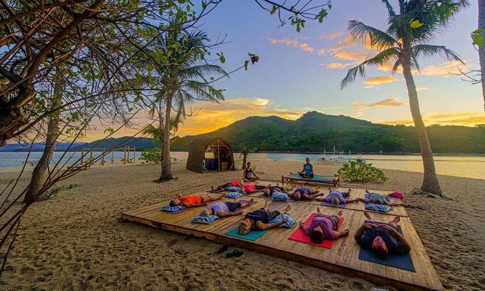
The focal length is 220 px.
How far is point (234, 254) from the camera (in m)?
3.645
